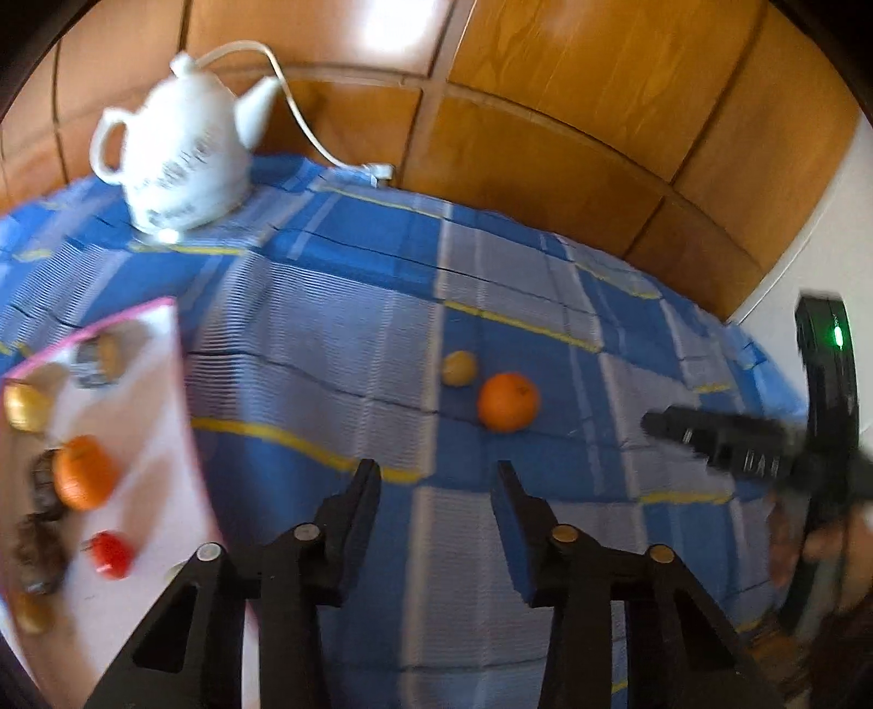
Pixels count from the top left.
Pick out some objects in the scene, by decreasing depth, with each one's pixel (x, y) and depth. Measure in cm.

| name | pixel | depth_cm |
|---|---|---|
| yellow fruit | [459, 368] | 22.7 |
| orange fruit | [508, 402] | 20.7 |

